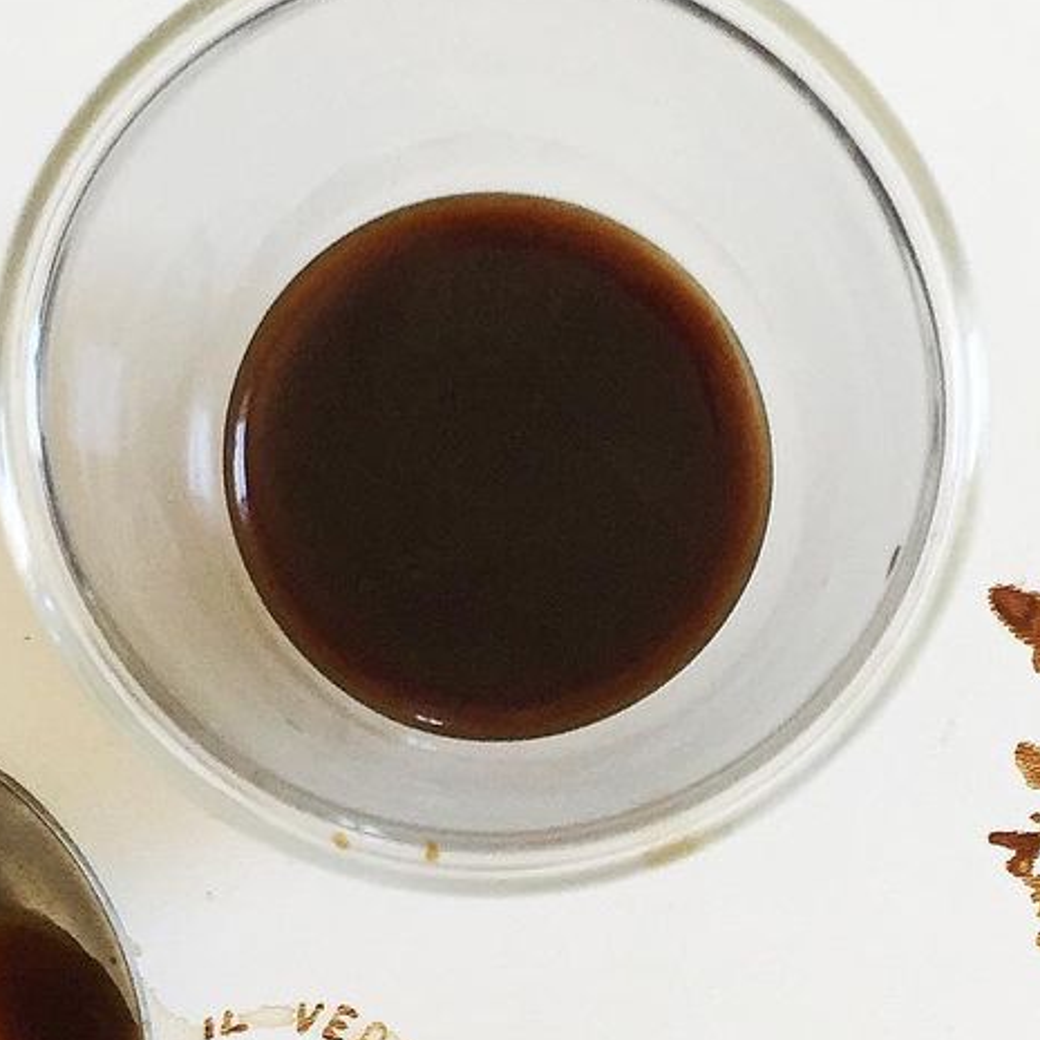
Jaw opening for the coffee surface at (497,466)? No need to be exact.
0.04 m.
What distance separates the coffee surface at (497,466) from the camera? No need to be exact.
0.26 m.
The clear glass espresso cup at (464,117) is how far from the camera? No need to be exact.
0.26 m.
